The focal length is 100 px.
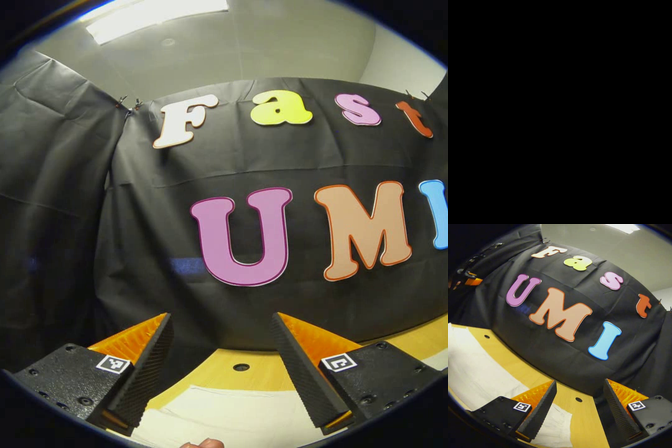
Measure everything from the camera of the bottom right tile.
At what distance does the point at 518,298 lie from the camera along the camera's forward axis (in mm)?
641

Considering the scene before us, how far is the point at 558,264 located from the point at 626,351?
0.94 metres

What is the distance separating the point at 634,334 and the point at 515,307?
975 millimetres

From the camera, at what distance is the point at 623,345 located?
2.193 feet

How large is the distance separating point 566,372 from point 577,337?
0.31 m

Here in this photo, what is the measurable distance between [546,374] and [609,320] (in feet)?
2.26

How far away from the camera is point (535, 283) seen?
0.60 m

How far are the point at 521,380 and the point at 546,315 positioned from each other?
47.4cm

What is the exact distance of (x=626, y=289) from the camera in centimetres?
59.8

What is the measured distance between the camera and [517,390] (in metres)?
0.38

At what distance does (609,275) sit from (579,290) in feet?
1.01

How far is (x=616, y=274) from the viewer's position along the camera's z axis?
57.5 centimetres

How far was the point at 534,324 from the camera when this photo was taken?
2.179 feet

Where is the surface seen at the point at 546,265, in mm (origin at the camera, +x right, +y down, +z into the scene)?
(-143, -591, 567)

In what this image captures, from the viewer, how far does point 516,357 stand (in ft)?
2.41

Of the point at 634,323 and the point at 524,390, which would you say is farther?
the point at 634,323

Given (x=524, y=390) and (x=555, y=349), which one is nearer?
(x=524, y=390)

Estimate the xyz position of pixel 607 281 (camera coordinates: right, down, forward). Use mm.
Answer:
(340, -491, 596)

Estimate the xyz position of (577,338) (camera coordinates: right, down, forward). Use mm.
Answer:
(114, 18, 653)

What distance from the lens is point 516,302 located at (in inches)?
25.49
